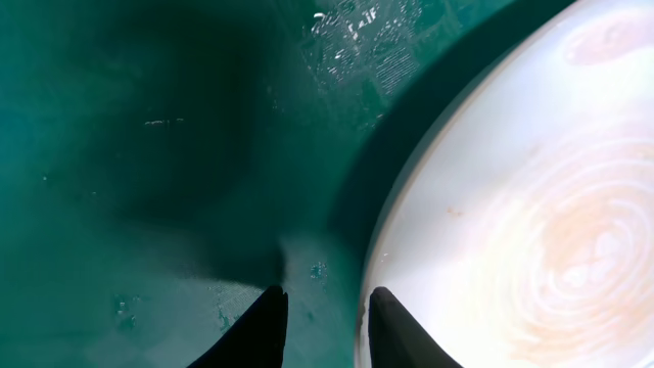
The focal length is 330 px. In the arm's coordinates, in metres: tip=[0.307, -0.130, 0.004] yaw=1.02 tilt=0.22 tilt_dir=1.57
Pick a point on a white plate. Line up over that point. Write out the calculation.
White plate: pixel (512, 256)
Spot straight below the gripper: (320, 282)
Error right in the picture ≈ 0.074 m
Error up in the picture ≈ -0.002 m
Picture right, in the arm's axes = (cos(yaw), sin(yaw)) = (cos(1.02), sin(1.02)) = (0.523, 0.852)
Picture up, in the arm's axes = (-sin(yaw), cos(yaw)) = (-0.852, 0.523)
Move = error right × picture right + error up × picture up = 0.074 × (0.523, 0.852) + (-0.002) × (-0.852, 0.523) = (0.040, 0.062) m
Target = tip + move = (0.307, -0.130) + (0.040, 0.062) = (0.347, -0.068) m
Distance to move = √(0.040² + 0.062²) = 0.074 m
Lined up before moving (within 0.02 m)? 0.074 ≥ 0.02, so no
